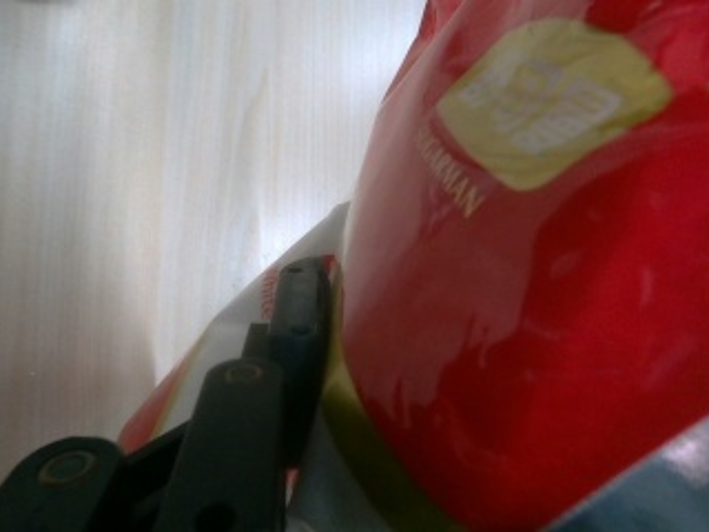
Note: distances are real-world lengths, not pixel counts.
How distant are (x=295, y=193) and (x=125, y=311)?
0.14 m

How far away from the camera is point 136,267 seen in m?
0.20

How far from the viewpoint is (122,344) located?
18.9cm

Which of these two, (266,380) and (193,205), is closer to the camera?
(266,380)

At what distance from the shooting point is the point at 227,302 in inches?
9.58

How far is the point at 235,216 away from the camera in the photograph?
0.830ft

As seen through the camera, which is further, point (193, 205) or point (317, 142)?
point (317, 142)

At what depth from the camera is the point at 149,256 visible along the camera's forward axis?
202 millimetres

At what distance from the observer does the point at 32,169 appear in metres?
0.16

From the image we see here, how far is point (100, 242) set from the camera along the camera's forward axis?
18.1cm

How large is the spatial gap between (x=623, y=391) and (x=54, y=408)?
17.9cm

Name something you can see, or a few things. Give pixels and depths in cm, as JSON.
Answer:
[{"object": "red packet", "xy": [572, 278], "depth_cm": 5.3}]

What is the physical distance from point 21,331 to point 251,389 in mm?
126

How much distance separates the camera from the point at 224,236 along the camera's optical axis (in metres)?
0.24

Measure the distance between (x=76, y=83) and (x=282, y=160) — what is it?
133mm

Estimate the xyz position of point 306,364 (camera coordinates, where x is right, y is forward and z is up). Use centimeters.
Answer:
(-0.9, 8.5, -1.7)

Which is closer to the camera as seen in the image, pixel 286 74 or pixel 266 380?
pixel 266 380

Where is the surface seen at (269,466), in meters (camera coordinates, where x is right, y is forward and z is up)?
(-0.011, 0.059, -0.025)
